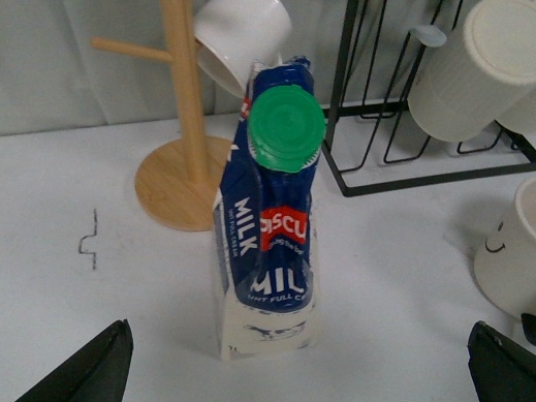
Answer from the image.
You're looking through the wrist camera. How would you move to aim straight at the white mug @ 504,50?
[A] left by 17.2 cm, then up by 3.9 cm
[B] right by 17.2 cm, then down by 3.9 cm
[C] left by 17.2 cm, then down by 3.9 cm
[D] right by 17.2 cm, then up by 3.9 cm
[D]
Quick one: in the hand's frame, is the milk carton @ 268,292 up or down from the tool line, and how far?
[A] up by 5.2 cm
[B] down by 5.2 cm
[B]
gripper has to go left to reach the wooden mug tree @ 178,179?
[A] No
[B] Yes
[B]
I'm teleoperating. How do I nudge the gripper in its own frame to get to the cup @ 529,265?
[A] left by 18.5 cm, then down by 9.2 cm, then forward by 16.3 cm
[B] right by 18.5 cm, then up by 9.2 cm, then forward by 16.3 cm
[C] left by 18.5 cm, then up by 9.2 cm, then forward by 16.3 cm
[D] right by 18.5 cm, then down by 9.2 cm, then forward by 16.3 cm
[D]
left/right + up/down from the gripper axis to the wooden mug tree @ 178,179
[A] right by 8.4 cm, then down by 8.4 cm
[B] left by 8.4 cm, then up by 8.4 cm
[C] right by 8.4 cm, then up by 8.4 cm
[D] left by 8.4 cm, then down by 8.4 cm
[D]
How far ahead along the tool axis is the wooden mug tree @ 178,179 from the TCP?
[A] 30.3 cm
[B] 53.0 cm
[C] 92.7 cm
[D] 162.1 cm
[A]
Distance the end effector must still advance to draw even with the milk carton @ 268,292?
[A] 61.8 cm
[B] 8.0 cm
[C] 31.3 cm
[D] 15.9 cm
[B]
